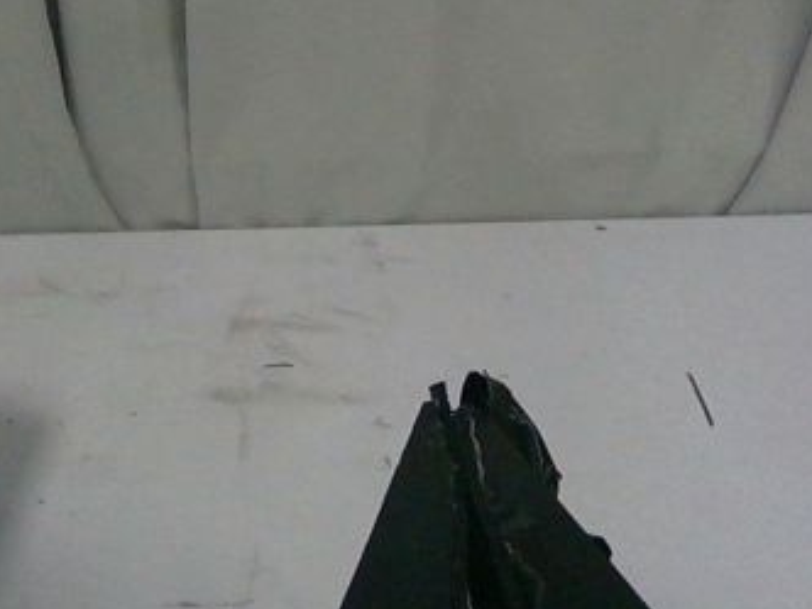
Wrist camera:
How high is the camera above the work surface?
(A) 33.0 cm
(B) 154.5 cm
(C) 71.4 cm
(A)
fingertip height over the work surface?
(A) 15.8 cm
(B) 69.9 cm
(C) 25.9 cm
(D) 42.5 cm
(C)
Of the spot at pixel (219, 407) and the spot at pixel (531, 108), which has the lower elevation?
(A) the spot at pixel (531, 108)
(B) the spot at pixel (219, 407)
(B)
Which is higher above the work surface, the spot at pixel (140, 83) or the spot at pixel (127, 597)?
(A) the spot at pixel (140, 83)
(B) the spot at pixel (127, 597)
(A)
